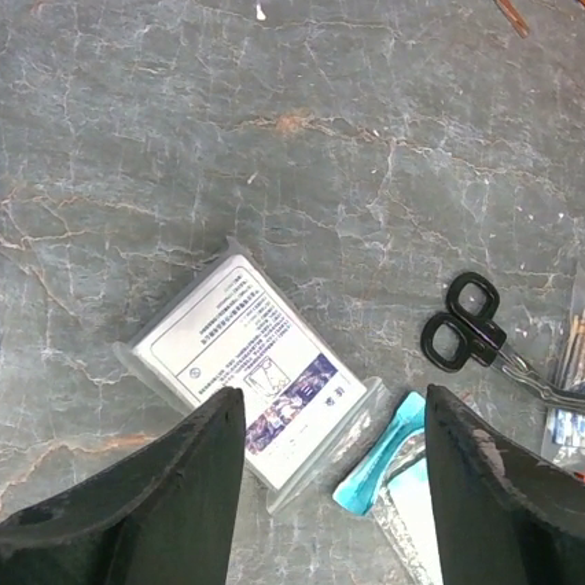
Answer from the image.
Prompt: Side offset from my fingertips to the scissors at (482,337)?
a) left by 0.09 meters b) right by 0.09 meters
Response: b)

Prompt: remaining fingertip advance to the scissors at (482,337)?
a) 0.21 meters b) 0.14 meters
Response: b)

